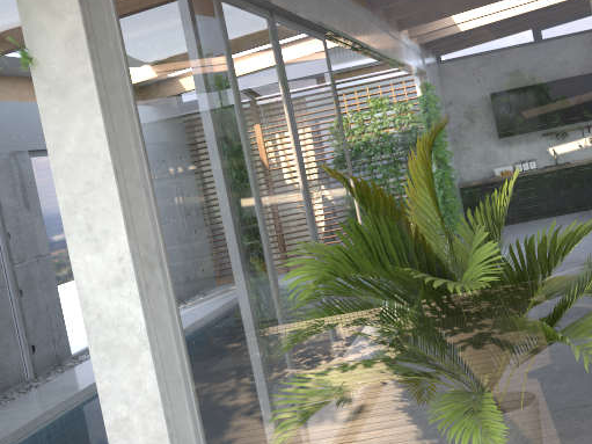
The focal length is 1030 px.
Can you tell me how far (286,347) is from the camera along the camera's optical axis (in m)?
3.36

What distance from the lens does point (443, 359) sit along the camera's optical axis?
128 inches

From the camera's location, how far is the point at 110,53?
3348 millimetres

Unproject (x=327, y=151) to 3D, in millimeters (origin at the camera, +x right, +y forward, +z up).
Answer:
(100, 3266, 225)

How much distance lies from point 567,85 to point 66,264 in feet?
33.7

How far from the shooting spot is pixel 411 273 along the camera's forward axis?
3.25 m

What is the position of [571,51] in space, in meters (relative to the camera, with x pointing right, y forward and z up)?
(0.84, 3.07, 0.52)

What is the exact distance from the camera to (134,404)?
3.43 meters

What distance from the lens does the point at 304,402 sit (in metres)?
3.36

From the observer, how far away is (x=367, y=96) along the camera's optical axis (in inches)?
127

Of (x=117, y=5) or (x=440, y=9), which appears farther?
(x=117, y=5)

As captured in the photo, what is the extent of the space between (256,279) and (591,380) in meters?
1.11

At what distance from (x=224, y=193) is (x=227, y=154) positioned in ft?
0.41

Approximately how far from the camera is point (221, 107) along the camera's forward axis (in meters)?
3.33

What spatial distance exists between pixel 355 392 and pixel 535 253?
73 cm

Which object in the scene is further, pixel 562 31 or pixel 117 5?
pixel 117 5

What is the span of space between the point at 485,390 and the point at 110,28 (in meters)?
1.66

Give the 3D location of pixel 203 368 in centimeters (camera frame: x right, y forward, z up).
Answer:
(-30, 343, -48)

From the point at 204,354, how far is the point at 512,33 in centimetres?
143

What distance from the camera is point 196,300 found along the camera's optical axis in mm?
3409

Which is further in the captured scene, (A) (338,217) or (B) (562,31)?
(A) (338,217)
